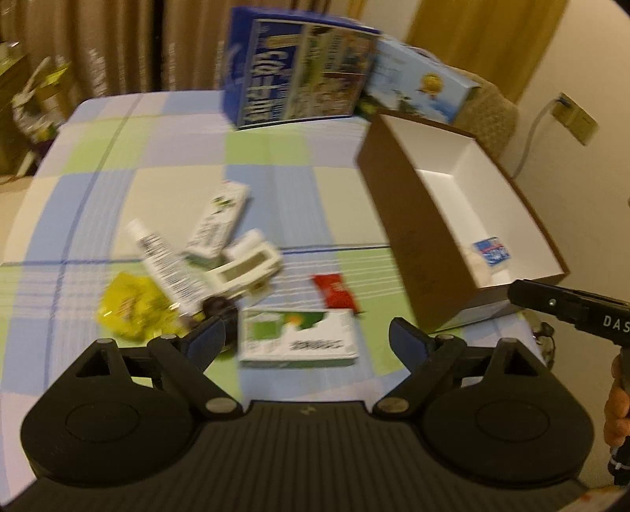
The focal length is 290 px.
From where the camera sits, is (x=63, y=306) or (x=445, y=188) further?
(x=445, y=188)

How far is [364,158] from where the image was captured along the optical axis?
491 millimetres

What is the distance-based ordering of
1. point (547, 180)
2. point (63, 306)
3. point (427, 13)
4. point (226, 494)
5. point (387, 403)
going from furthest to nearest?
point (547, 180) > point (427, 13) > point (63, 306) > point (387, 403) > point (226, 494)

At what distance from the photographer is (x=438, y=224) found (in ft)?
1.010

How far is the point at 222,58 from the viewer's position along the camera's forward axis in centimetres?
120.7

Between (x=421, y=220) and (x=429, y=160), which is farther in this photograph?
(x=429, y=160)

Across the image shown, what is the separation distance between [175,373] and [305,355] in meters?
0.209

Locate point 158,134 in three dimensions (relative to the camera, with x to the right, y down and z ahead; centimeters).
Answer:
(-27.1, -21.1, 45.4)

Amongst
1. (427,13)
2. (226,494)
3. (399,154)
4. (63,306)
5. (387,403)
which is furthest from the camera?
(427,13)

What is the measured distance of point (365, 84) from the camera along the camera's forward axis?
590 mm

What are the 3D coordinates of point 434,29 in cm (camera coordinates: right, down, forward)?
(32.0, -55.9, 53.5)

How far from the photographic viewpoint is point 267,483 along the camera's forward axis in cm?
3.9

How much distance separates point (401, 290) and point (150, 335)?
31.1 cm

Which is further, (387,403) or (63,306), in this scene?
(63,306)

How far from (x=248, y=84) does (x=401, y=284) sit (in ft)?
1.312

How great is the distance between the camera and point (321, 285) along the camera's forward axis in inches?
13.59

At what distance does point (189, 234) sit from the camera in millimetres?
353

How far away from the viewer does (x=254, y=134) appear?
50.9 cm

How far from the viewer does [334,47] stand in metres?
0.446

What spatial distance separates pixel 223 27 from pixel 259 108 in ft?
3.441

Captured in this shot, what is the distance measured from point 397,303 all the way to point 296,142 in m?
0.339

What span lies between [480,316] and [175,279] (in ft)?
1.258

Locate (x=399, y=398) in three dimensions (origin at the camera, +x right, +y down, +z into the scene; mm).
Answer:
(22, 36, 63)
